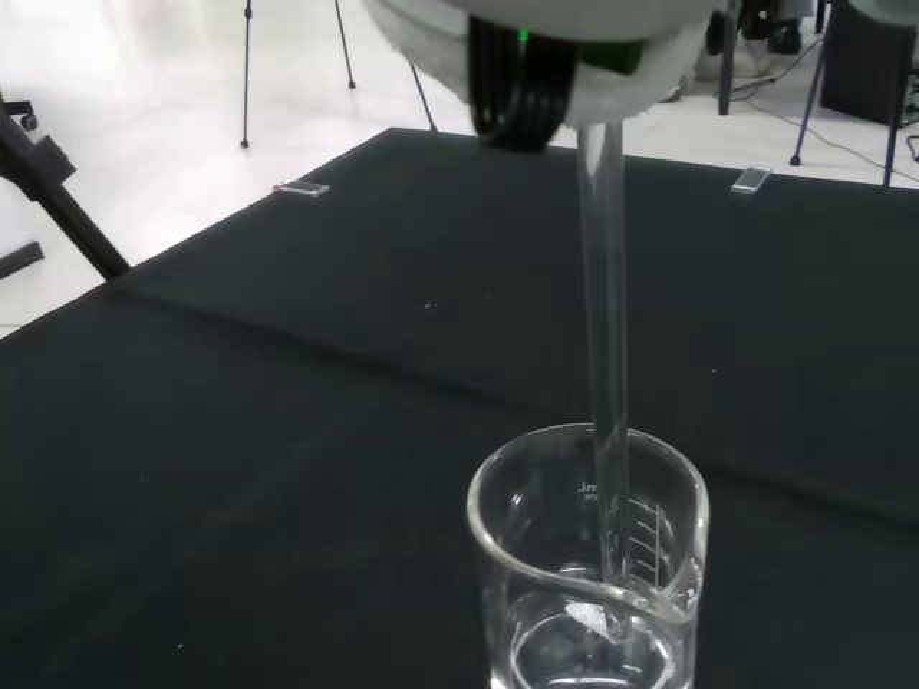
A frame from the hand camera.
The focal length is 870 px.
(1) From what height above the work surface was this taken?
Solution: About 272 mm.
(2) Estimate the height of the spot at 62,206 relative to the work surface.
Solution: About 46 mm.
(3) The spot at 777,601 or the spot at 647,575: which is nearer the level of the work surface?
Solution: The spot at 777,601.
